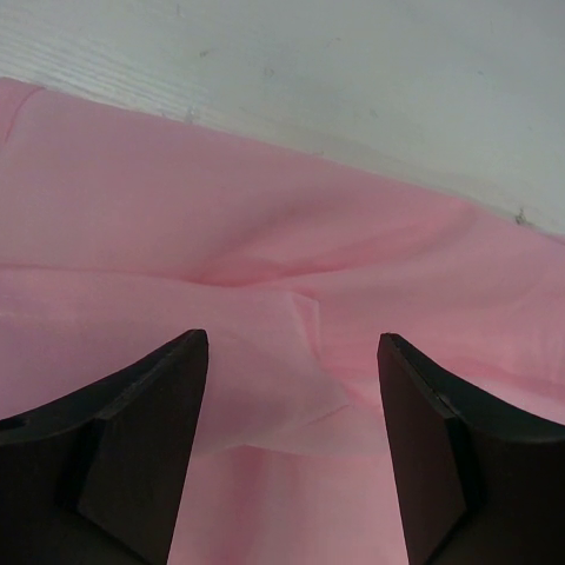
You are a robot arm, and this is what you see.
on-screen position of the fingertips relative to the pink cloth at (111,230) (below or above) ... below
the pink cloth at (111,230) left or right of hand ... left
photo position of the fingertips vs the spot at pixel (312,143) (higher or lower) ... lower
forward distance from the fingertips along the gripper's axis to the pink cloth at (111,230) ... 4.4 centimeters
